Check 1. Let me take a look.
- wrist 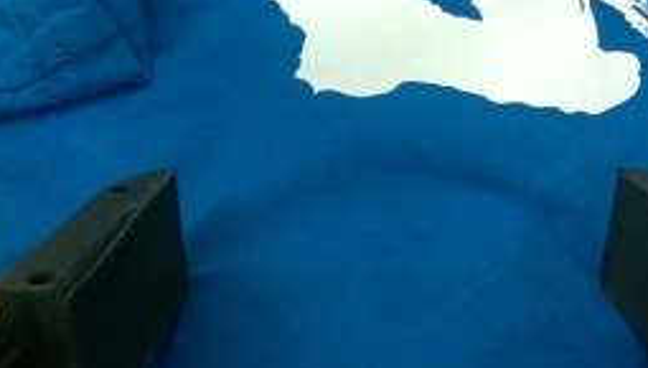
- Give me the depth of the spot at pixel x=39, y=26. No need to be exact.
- The spot at pixel x=39, y=26 sits about 4 in away.
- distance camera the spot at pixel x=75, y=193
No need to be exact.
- 4 in or so.
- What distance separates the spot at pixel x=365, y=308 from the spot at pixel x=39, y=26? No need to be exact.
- About 3 in, straight-line.
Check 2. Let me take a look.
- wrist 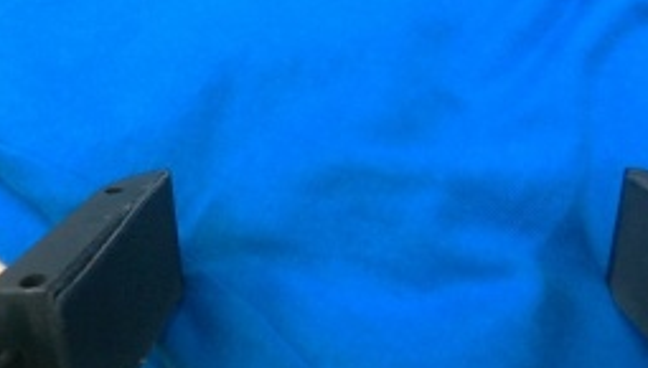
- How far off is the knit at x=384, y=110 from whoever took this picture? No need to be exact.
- 4 in or so.
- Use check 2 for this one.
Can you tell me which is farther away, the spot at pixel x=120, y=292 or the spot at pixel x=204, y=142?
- The spot at pixel x=204, y=142 sits farther back.
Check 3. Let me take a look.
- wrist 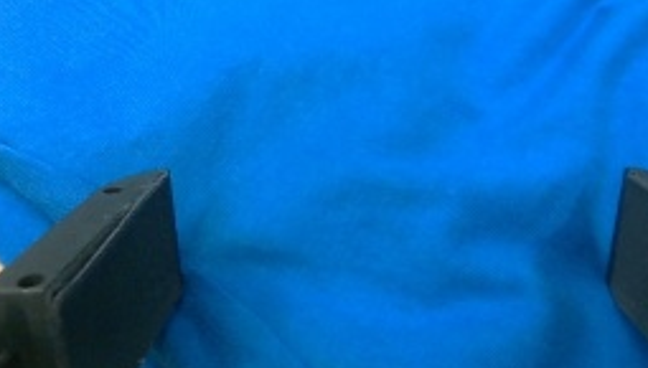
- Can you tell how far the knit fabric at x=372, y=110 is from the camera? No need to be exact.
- Maybe 4 in.
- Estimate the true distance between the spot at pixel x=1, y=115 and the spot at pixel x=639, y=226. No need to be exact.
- The distance is about 5 in.
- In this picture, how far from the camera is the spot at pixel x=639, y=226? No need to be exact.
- Its depth is about 3 in.
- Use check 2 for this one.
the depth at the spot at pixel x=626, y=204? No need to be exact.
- I'd estimate 3 in.
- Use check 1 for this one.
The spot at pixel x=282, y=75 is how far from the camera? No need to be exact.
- 4 in, roughly.
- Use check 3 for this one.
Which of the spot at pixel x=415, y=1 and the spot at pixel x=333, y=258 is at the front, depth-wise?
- Pretty sure it's the spot at pixel x=333, y=258.
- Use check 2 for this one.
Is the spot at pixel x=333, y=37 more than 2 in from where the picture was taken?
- Yes
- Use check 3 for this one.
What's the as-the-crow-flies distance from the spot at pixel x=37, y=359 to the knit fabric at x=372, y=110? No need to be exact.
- They're about 3 in apart.
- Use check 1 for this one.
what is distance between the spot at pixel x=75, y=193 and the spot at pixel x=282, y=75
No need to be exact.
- Around 2 in, point to point.
